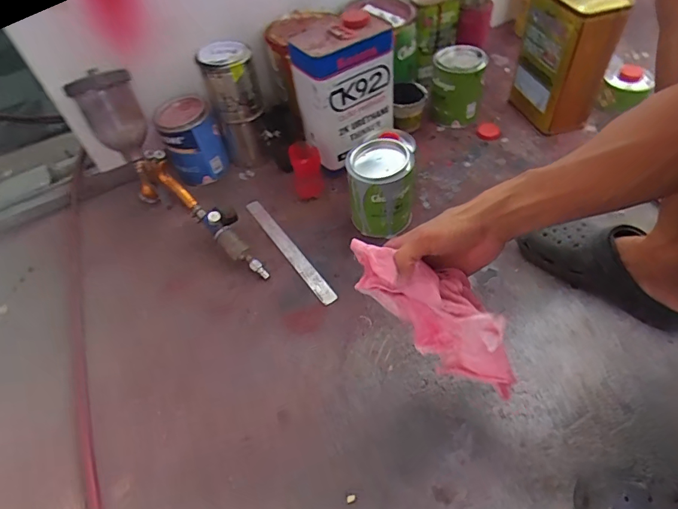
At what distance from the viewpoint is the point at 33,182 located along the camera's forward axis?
0.930 meters

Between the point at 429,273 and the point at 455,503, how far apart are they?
26.7 centimetres

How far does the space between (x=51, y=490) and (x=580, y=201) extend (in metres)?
0.702

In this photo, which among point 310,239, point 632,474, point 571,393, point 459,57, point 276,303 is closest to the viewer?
point 632,474

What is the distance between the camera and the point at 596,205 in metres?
0.408

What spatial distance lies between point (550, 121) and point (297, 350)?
71.8 cm

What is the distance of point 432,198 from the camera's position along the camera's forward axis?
81.8 centimetres

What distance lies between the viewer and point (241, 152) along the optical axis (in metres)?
0.905

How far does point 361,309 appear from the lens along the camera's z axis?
678 millimetres

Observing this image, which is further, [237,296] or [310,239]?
[310,239]

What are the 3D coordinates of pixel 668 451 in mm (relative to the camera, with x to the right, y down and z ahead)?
(392, 234, 498)

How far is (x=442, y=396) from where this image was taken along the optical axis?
57.2 centimetres

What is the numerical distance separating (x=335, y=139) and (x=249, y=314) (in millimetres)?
362

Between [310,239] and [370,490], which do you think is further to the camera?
[310,239]

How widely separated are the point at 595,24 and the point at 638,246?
444 millimetres

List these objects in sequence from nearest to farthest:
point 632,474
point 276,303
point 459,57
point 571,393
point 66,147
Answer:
point 632,474 → point 571,393 → point 276,303 → point 459,57 → point 66,147

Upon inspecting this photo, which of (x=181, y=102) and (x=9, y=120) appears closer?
(x=181, y=102)

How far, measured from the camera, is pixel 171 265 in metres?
0.776

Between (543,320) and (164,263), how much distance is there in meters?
0.636

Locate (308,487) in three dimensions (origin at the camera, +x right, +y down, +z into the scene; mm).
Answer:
(-36, 278, 520)

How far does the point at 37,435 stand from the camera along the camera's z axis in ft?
2.028

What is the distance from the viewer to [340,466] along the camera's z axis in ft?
1.739

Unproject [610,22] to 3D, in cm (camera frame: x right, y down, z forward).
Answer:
(49.6, -42.4, 77.0)
